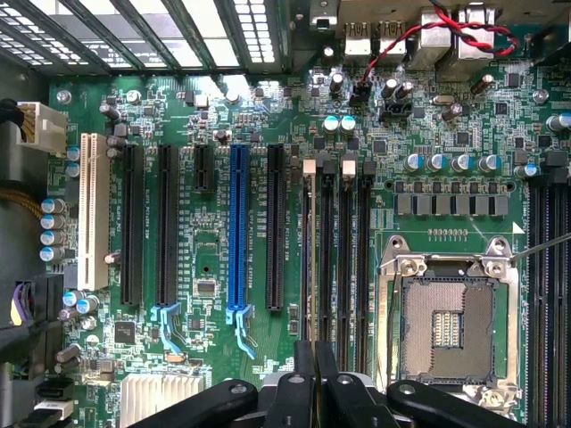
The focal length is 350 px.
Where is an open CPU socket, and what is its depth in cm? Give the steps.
Location: (451, 325)
Edges: (378, 321), (516, 324)
Span in the image = sqrt((516 - 378)^2 + (324 - 321)^2) = 138 px
True span ≈ 7.6 cm
Depth = focal length * true span / span in the image = 350 * 7.6 / 138 = 19.3 cm
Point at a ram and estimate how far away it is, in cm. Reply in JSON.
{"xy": [310, 259], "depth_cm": 19.6}
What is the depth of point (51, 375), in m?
0.203
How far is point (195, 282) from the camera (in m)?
0.201
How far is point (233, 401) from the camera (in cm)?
8.5
